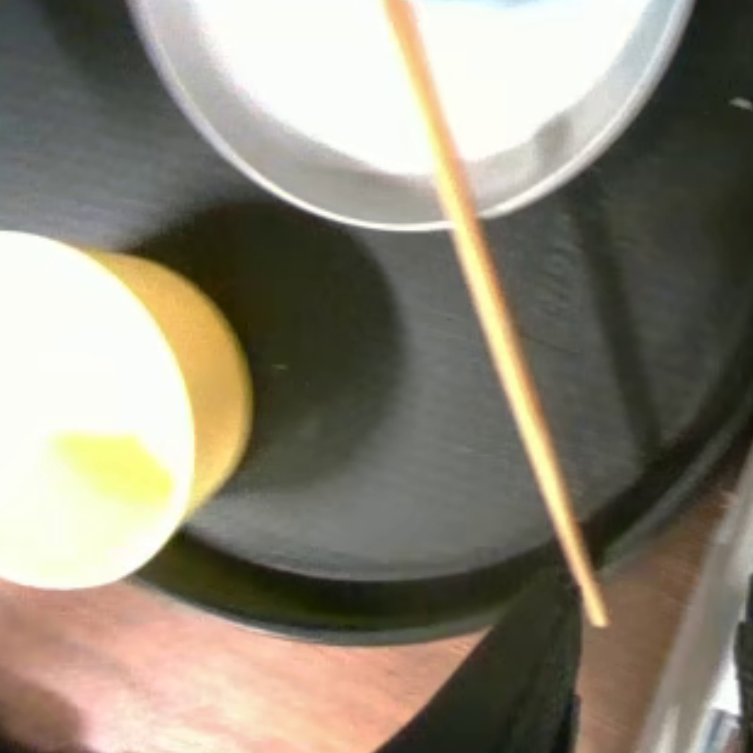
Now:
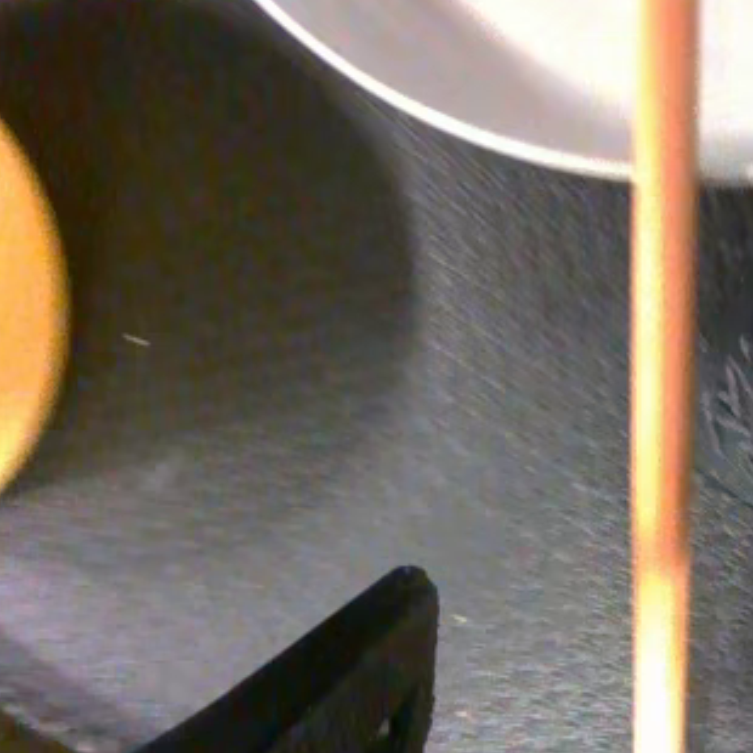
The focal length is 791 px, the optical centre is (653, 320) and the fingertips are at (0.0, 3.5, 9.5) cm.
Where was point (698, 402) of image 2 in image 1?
[527, 312]
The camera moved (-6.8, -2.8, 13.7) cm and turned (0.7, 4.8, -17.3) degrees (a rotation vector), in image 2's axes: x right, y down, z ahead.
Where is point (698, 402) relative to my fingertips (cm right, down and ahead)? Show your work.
In image 1: (527, 312)
Lens distortion: small
Without the rotation = (527, 312) rotated by (-0.7, -4.8, 17.3) degrees = (466, 274)
Disparity in x = 466 - 698 = -232 px
Pixels from centre = 466 - 653 = -187 px
Depth = (focal length · move right - pixels from centre · move ahead) / disparity = (791 · (-6.8) - (-187) · 13.7) / (-232) = (-5378.8 - (-2561.9)) / (-232) = -2816.9 / (-232) = 12.1 cm
Right of the camera = (x - centre x) · depth / focal length = (698 - 653) · 12.1 / 791 = 0.7 cm
Down from the camera = (y - centre y) · depth / focal length = (402 - 320) · 12.1 / 791 = 1.3 cm
Offset = (right, down, depth) - fingertips = (0.7, 1.3, 12.1) - (0.0, 3.5, 9.5) = (0.7, -2.2, 2.6) cm
Between the fingers? no
